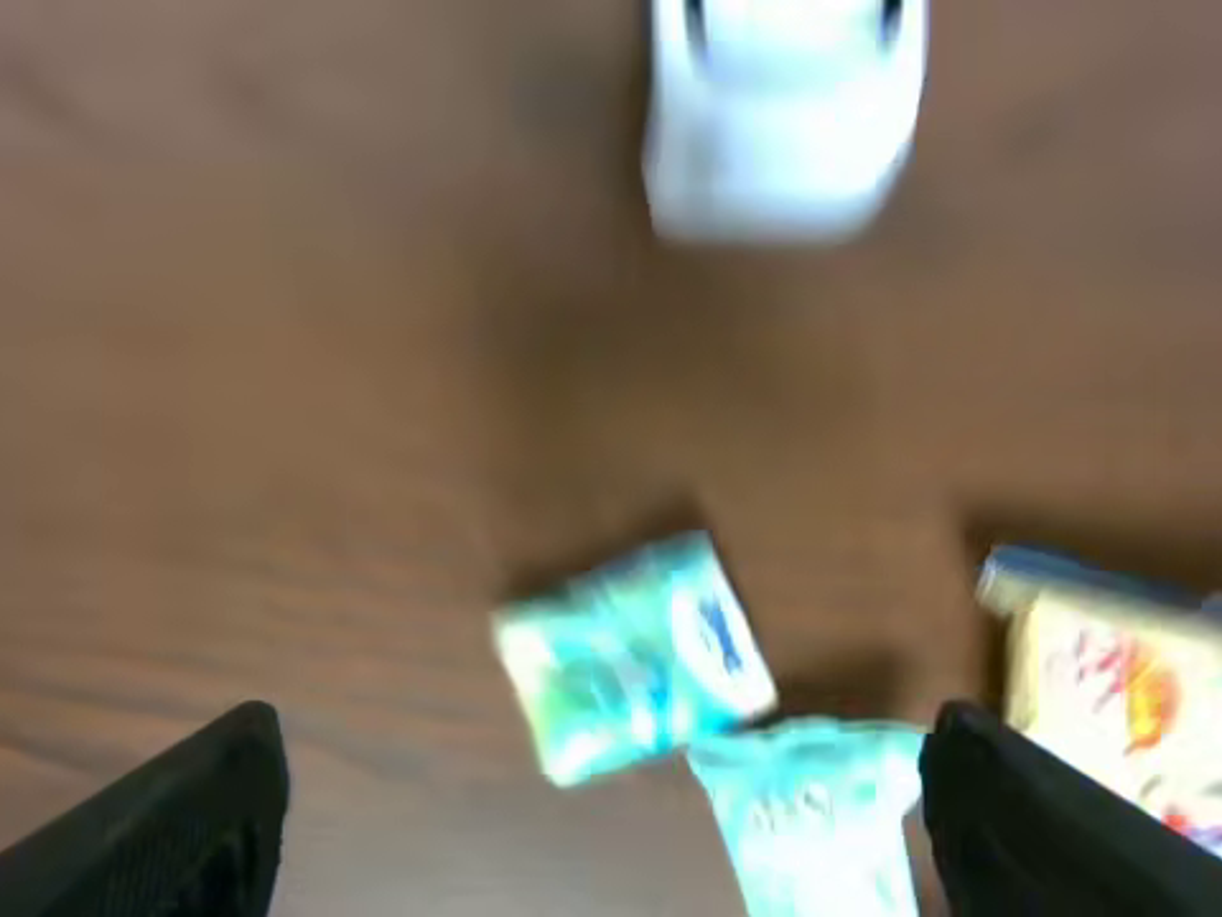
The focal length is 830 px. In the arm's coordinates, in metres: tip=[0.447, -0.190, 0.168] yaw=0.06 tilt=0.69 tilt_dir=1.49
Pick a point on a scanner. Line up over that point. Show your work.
Scanner: pixel (780, 115)
Where the gripper would land: (535, 689)
Gap right in the image ≈ 0.071 m
Gap up in the image ≈ 0.175 m
Image right, in the arm's axes = (cos(yaw), sin(yaw)) = (cos(0.06), sin(0.06)) = (0.998, 0.060)
Image up, in the arm's axes = (-sin(yaw), cos(yaw)) = (-0.060, 0.998)
Move = gap right · image right + gap up · image up = 0.071 · (0.998, 0.060) + 0.175 · (-0.060, 0.998) = (0.060, 0.179) m
Target = tip + move = (0.447, -0.190) + (0.060, 0.179) = (0.507, -0.011) m
Distance to move = √(0.060² + 0.179²) = 0.189 m
Lined up before the move (within 0.02 m)? 0.189 ≥ 0.02, so no
